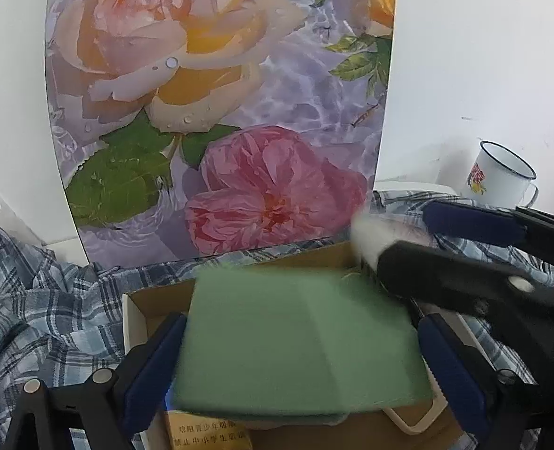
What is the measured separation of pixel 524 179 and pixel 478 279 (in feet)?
1.216

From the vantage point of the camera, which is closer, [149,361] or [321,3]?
[149,361]

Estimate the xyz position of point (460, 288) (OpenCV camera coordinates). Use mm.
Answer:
(54, 19, 72)

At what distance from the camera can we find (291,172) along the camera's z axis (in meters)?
0.251

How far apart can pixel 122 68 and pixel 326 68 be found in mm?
160

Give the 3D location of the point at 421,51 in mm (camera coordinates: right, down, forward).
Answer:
(168, -213, 272)

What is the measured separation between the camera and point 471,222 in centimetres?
12.6

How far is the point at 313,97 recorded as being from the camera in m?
0.221

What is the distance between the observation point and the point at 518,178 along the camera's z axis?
0.970 ft

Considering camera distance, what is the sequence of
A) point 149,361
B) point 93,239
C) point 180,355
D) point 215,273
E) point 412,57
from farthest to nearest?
1. point 412,57
2. point 93,239
3. point 215,273
4. point 180,355
5. point 149,361

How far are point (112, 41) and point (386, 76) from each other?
23.0 cm

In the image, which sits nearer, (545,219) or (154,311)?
(545,219)

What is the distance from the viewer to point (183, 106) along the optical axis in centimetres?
19.8

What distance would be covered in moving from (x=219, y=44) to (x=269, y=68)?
0.043m

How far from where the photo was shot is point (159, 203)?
0.231 meters

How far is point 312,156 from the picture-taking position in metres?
0.248

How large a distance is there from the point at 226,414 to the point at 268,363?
0.025m

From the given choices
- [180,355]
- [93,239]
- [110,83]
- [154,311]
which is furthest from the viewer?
[93,239]

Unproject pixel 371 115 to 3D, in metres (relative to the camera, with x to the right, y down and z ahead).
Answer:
(0.085, -0.101, 0.242)

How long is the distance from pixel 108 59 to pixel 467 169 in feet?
1.846

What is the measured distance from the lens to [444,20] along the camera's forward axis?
247 millimetres

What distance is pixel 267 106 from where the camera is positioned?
0.216 m

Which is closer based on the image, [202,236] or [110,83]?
[110,83]
